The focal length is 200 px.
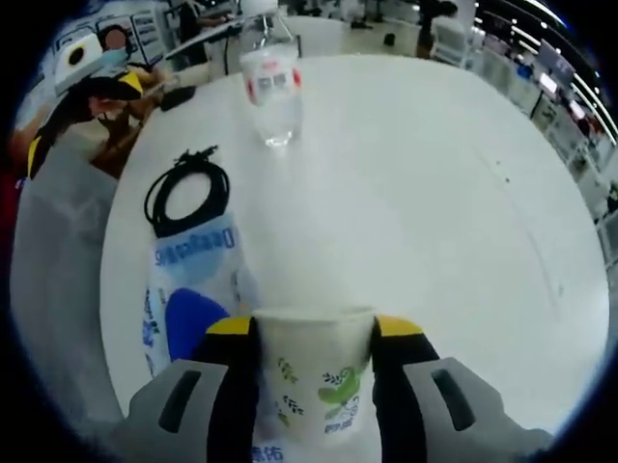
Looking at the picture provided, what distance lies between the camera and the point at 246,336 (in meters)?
0.081

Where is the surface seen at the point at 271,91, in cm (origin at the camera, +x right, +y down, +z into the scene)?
(-3.8, -12.7, 15.6)

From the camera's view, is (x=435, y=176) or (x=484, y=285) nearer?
(x=484, y=285)

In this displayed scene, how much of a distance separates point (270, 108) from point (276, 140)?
51 mm

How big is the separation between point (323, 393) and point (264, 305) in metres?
0.089

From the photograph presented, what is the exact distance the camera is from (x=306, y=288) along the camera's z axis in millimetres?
152

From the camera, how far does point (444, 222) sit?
171 mm

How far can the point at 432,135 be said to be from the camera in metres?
0.233

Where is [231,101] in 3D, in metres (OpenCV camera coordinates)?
(-0.151, -0.233, 0.304)

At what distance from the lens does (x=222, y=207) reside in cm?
18.7

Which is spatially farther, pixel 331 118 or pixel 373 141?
pixel 331 118

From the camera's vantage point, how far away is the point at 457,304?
0.135m

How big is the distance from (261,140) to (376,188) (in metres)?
0.153

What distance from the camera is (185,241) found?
0.151 meters

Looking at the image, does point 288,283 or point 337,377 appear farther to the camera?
point 288,283

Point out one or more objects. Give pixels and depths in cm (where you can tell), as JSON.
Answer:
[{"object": "white table", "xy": [435, 193], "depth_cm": 18.7}, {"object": "clear water bottle", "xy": [270, 81]}, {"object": "coiled black cable", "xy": [187, 197]}, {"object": "paper cup", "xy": [317, 371], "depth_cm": 7.4}, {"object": "flat blue-and-white packet", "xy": [191, 285], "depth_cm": 14.6}]

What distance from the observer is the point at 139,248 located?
17.5cm

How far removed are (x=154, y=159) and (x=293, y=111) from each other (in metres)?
0.247
